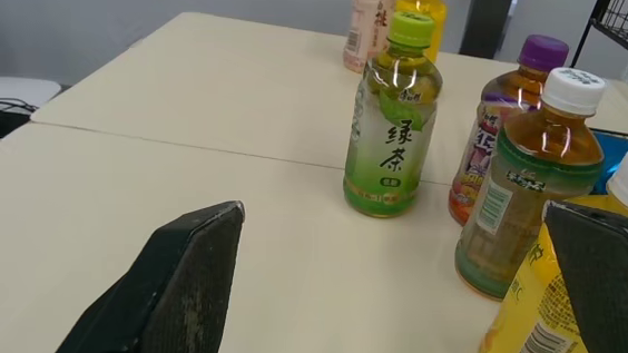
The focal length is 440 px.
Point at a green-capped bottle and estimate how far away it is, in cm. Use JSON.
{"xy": [399, 88], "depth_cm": 29.7}
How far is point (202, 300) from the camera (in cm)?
7.5
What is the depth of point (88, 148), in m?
0.386
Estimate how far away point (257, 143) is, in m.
0.429
